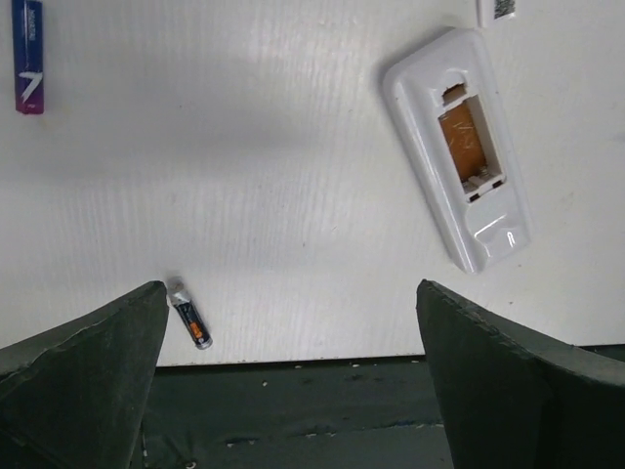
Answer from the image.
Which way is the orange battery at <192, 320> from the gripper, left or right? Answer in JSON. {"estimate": "left"}
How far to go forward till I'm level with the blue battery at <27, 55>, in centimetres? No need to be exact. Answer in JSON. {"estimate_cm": 7}
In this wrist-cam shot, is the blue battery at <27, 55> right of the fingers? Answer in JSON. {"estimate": false}
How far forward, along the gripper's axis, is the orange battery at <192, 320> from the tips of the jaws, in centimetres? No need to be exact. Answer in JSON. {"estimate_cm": 3}
